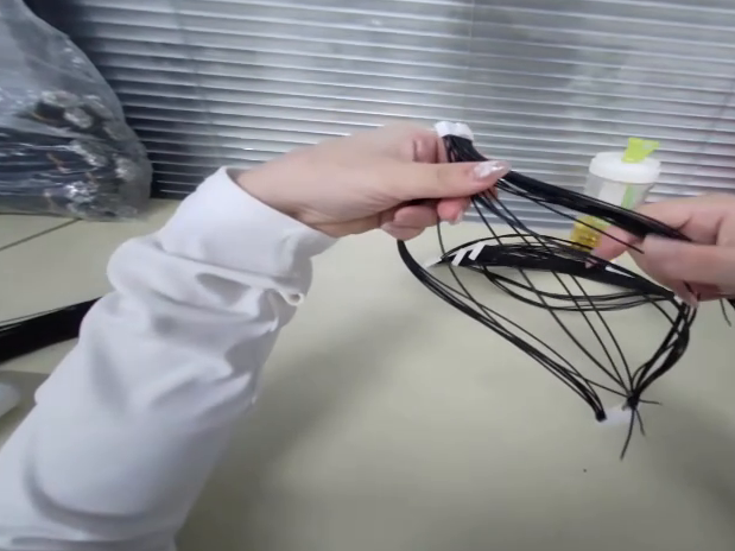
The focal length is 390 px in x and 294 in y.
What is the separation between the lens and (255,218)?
18.2cm

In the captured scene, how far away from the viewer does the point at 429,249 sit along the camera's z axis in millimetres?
503

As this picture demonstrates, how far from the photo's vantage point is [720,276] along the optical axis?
12.5 centimetres

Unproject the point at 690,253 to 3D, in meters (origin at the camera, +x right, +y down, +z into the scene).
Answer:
(0.123, -0.009, 0.125)

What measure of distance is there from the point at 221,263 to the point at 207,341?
1.75 inches

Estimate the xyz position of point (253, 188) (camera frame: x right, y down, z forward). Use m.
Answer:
(-0.046, -0.050, 0.178)

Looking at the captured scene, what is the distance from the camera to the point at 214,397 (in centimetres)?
22.1

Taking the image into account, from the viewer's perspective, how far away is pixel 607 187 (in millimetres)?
423

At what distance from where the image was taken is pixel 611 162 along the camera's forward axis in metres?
0.409

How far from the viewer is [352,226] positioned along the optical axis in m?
0.201

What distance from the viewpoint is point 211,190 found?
0.609 ft

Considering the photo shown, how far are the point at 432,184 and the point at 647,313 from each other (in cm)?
36.0

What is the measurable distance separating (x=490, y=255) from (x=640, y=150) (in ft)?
0.860

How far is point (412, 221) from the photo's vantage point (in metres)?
0.184

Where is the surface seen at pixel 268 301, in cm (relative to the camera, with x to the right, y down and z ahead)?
(-4.5, 1.5, 21.6)
